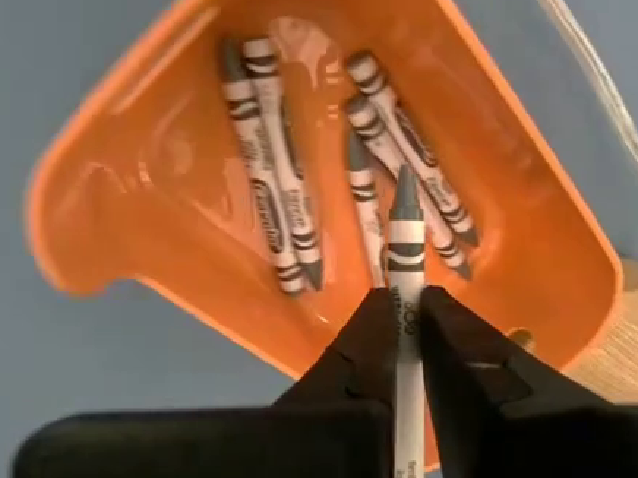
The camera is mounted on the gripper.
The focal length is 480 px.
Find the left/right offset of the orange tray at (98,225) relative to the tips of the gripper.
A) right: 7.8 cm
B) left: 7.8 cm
B
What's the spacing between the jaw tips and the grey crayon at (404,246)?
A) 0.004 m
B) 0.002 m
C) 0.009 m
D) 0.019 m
D
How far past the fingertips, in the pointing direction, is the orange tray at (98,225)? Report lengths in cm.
1.8 cm
